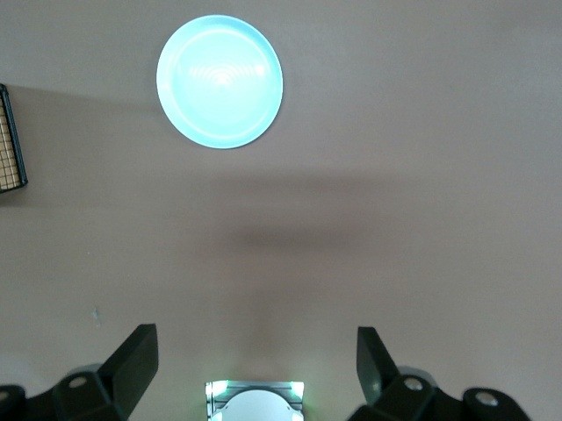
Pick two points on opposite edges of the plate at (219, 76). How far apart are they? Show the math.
Actual span ≈ 18.7 cm
Opposite edges: (156, 82), (282, 82)
Span in the image = 282 - 156 = 126 px
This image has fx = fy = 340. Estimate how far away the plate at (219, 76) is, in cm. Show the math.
Depth = focal length * actual span / span in the image = 340 * 18.7 / 126 = 50.5 cm
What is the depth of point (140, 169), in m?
0.553
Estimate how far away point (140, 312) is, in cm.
63.0
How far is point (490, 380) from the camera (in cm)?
68.2
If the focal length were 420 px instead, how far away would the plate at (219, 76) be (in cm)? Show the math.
Depth = focal length * actual span / span in the image = 420 * 18.7 / 126 = 62.3 cm
